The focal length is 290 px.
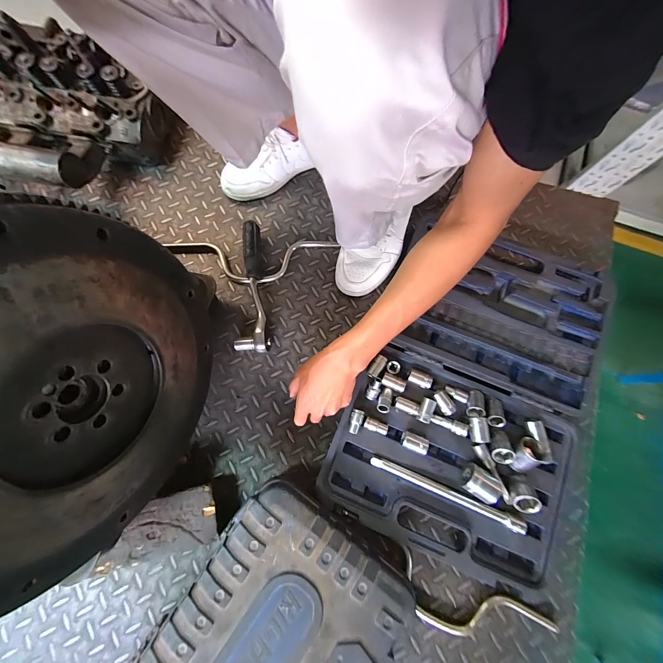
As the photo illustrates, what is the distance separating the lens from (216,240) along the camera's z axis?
57.8cm

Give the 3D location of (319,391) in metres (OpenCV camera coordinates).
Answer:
(-0.017, 0.083, 0.399)

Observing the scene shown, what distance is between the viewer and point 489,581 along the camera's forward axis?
16.73 inches

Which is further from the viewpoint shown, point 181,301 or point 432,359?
point 432,359

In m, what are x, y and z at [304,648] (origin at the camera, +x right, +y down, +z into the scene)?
(-0.034, 0.408, 0.367)

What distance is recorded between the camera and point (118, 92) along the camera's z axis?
0.534 m

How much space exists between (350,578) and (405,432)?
210mm

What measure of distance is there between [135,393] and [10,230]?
17.8 centimetres

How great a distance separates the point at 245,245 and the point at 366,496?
48.5 cm

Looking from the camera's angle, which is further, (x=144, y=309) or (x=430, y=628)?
(x=430, y=628)

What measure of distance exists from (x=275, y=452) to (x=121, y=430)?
26.2 centimetres

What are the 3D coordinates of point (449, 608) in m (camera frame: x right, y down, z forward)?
(0.183, 0.431, 0.444)

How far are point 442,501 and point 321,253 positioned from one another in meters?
0.487

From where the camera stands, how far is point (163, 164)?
2.031 ft

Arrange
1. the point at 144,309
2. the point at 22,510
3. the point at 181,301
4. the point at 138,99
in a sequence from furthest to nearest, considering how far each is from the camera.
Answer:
the point at 138,99
the point at 181,301
the point at 144,309
the point at 22,510

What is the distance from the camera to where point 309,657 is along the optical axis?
366 millimetres

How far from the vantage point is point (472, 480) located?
0.432 metres

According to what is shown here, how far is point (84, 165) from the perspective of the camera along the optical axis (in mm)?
523

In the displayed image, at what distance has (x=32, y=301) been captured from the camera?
19.5cm

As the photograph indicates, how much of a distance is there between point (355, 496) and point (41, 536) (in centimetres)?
37.5

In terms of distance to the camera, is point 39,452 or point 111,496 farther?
point 111,496

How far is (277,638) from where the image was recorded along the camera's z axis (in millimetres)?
368

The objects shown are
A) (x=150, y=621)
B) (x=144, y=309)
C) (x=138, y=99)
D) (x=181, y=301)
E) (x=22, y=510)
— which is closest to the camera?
(x=22, y=510)
